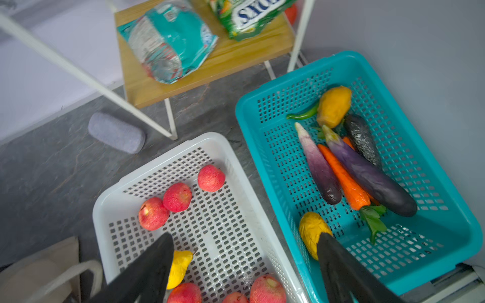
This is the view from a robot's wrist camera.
Moving at the same steady speed straight from the camera, which could the gripper reach first, the teal packet near (170, 40) or the green vegetable near (310, 112)? Return JSON.

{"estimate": "the teal packet"}

Viewed from the camera, which direction does the green vegetable near (310, 112) move if it trades places with the teal packet near (170, 40): left or right? Return JSON.

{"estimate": "left"}

